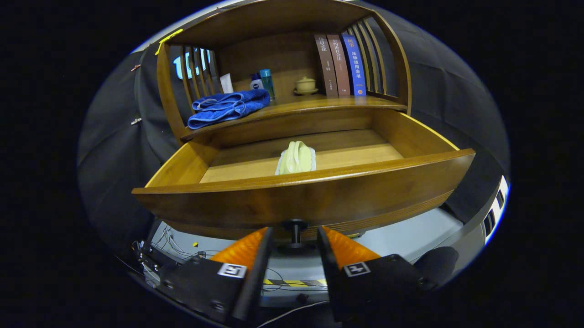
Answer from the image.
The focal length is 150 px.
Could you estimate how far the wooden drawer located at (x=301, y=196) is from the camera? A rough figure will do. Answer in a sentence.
It's about 12 cm away.

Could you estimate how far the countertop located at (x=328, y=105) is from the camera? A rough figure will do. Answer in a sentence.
It's about 27 cm away.

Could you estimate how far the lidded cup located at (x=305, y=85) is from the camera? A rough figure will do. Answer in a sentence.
It's about 43 cm away.

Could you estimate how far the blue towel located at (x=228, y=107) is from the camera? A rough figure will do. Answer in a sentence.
It's about 28 cm away.

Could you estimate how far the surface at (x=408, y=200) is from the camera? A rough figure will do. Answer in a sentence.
It's about 13 cm away.

